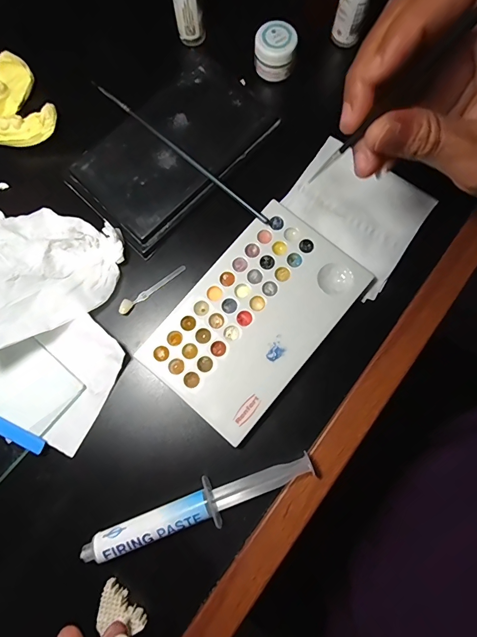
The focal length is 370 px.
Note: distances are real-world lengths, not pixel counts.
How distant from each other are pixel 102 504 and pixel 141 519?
186mm

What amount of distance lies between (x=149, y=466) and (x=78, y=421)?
188 millimetres

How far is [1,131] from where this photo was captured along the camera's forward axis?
282mm

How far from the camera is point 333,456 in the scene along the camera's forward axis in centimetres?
23.9

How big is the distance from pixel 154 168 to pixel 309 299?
15.2cm

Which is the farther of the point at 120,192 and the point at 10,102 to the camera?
the point at 10,102

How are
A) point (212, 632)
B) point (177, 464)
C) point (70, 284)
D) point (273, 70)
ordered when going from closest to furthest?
point (212, 632) → point (70, 284) → point (273, 70) → point (177, 464)

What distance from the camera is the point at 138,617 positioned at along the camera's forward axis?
22.1 cm

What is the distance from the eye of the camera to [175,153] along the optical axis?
0.907ft

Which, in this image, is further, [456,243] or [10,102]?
[10,102]

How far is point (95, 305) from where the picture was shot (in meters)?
0.260

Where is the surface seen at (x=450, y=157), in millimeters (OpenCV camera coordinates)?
(101, -77, 176)

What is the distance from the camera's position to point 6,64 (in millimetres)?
293

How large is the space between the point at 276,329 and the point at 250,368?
0.032 metres

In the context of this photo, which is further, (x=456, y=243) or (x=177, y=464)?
(x=177, y=464)

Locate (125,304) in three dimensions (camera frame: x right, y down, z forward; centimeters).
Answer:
(-8.1, -1.0, 26.5)

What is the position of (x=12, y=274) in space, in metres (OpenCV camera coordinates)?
(-0.143, -0.028, 0.234)

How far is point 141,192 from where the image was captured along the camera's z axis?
27.3 cm

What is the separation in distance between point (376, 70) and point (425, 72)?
0.210ft

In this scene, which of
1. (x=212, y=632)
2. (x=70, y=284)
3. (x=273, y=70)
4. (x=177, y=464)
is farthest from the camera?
(x=177, y=464)

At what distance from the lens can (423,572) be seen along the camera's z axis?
0.336 m

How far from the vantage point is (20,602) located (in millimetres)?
318

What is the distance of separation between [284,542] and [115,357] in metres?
0.163
